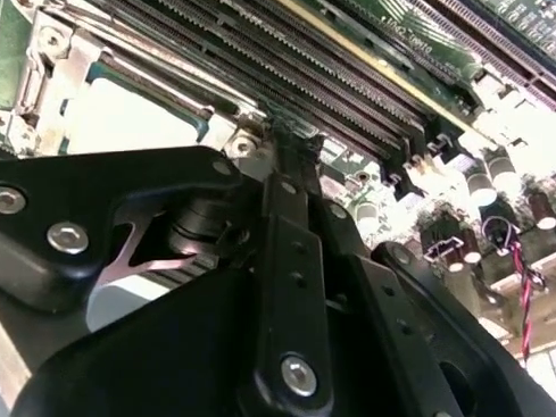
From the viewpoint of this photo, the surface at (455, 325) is 10cm away.
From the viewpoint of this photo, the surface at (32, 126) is 16cm away.
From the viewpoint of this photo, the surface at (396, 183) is 15cm away.
